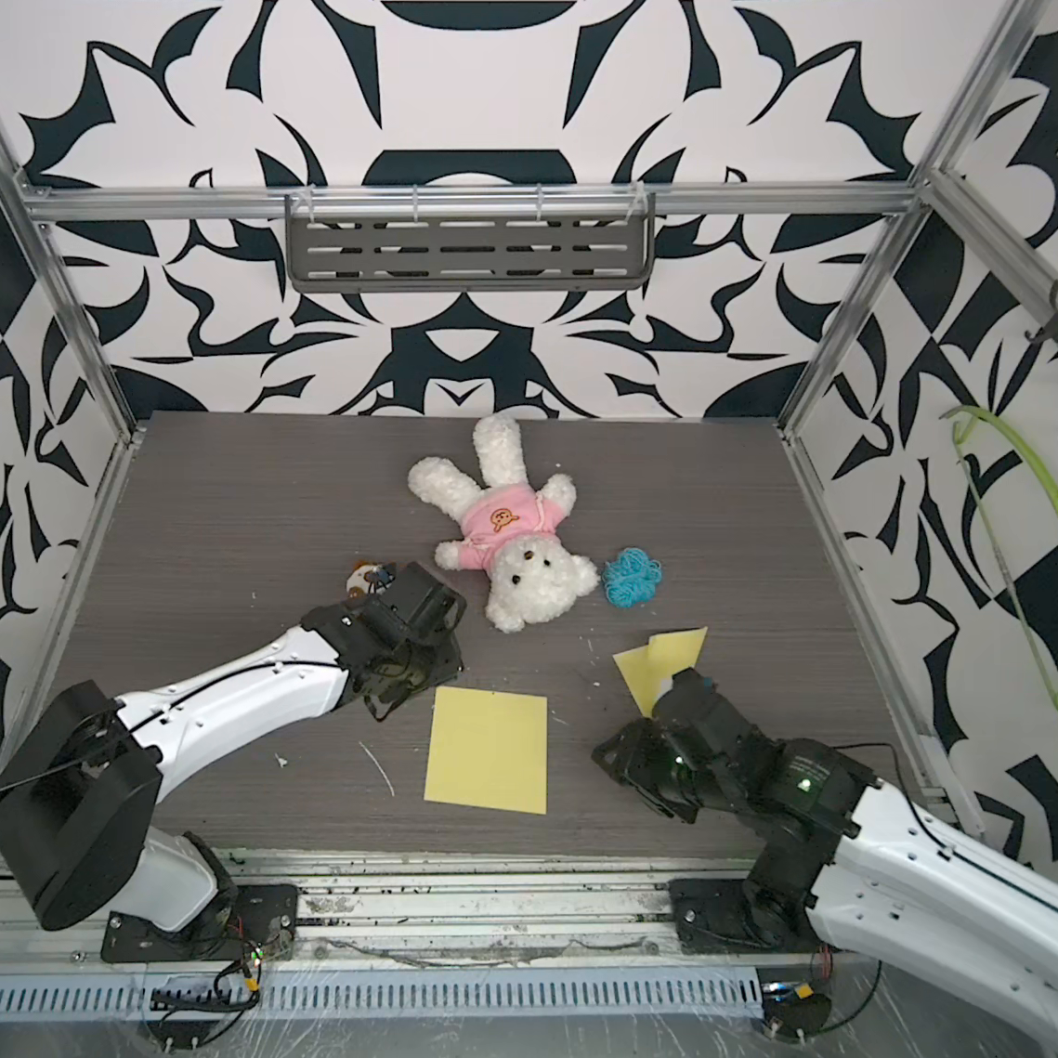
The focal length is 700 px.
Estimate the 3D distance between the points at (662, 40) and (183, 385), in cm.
85.8
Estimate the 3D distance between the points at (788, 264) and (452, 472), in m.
0.58
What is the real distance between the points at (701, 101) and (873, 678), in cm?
78.1
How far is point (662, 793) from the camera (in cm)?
69.2
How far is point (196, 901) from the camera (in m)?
0.62
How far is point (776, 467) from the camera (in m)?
1.20
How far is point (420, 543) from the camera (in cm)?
106.4
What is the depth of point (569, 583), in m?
0.94
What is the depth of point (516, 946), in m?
0.74
